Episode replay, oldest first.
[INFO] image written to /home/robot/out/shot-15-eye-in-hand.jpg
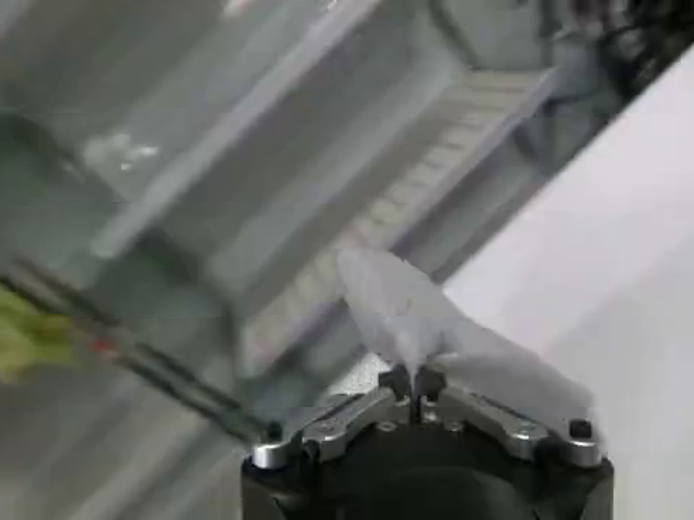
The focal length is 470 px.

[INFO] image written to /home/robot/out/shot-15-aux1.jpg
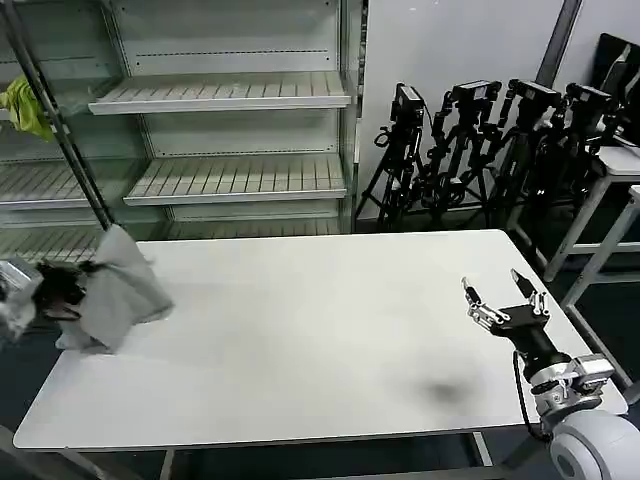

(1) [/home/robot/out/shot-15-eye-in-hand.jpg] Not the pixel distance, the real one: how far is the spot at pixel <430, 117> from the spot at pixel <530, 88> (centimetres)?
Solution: 31.6 cm
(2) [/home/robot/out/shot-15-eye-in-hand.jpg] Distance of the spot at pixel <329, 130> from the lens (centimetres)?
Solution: 123.8 cm
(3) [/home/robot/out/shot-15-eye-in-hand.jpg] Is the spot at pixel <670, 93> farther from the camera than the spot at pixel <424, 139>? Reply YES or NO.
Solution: NO
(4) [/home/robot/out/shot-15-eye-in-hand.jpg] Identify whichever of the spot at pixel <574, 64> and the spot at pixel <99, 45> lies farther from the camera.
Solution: The spot at pixel <574, 64>
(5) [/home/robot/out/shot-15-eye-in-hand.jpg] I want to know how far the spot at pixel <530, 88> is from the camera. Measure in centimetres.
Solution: 95.5 cm
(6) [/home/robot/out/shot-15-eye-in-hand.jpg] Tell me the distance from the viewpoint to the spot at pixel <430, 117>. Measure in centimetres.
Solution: 122.4 cm
